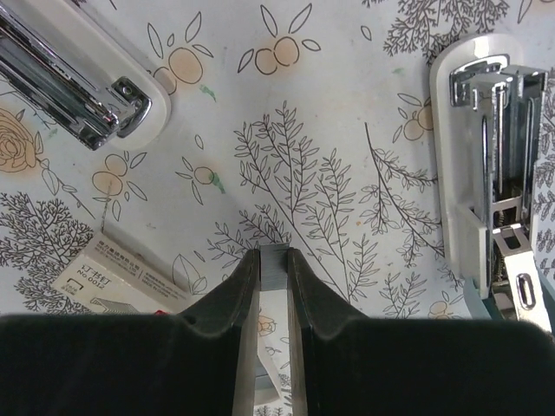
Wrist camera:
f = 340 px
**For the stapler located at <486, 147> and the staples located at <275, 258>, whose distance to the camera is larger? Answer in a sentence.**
Between the stapler located at <486, 147> and the staples located at <275, 258>, the more distant from the lens is the staples.

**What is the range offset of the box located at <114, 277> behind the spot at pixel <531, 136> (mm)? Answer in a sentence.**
Compared with the spot at pixel <531, 136>, the box located at <114, 277> is farther from the lens by 40 mm.

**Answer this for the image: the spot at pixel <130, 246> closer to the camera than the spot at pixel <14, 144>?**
nope

